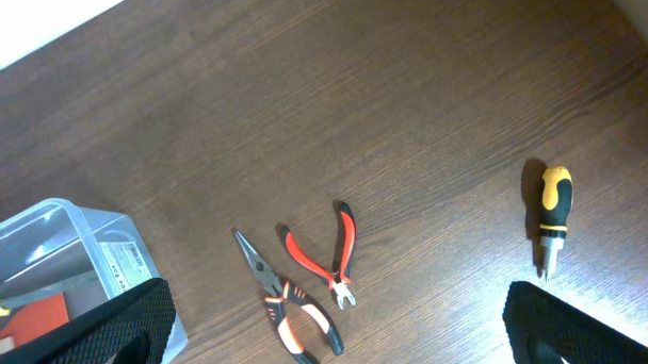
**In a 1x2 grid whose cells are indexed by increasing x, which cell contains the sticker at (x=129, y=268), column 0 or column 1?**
Column 0

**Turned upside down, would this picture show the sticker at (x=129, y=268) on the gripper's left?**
No

